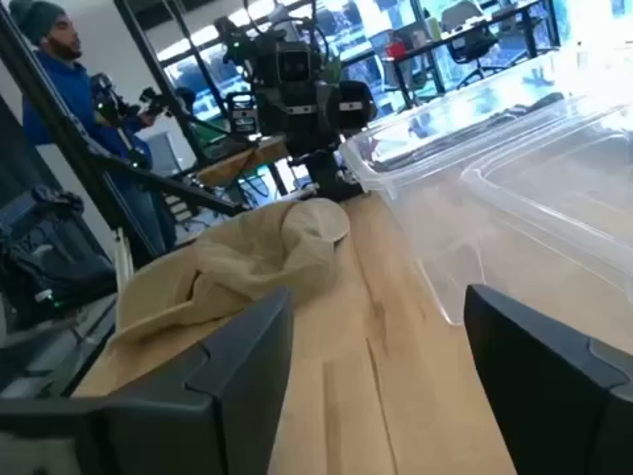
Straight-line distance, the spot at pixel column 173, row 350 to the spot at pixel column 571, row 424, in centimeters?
52.6 centimeters
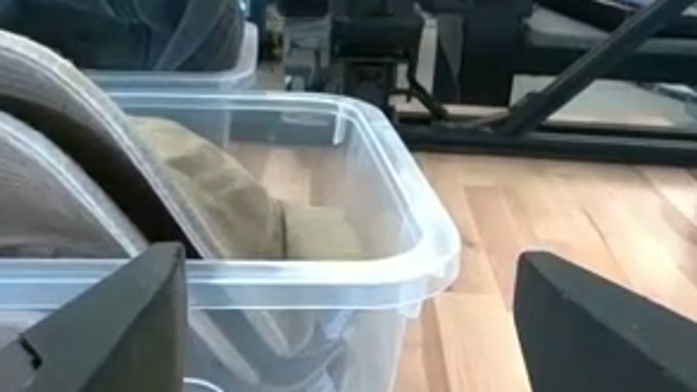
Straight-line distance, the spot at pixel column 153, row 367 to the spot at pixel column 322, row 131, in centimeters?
24.3 centimeters
